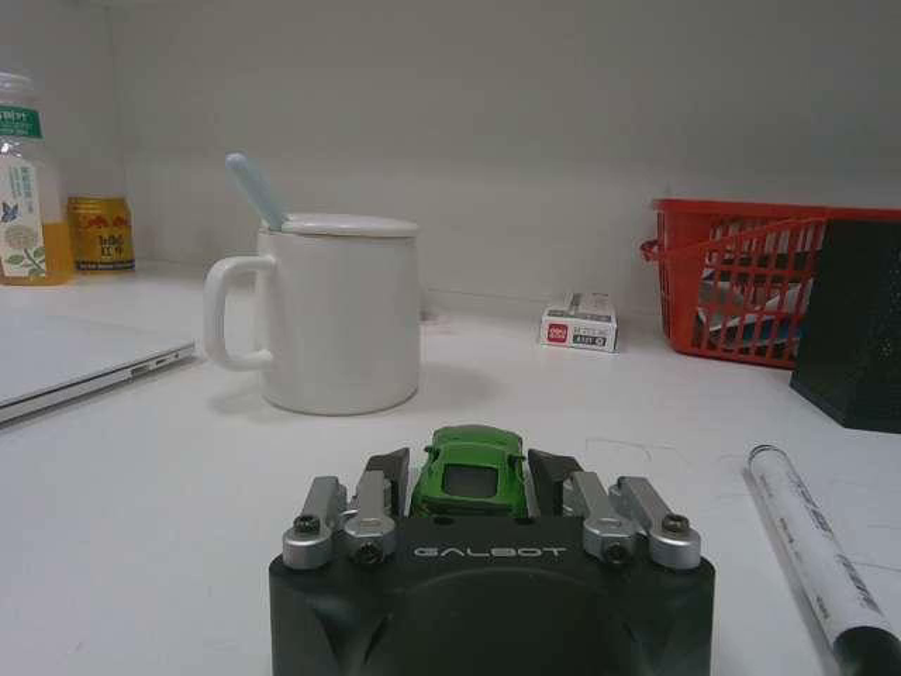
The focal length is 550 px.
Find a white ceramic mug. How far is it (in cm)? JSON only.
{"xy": [335, 275], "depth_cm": 25.9}
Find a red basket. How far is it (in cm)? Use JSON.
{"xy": [736, 261], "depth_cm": 38.5}
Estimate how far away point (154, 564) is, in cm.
16.5
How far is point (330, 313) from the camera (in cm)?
26.2
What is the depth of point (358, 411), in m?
0.279
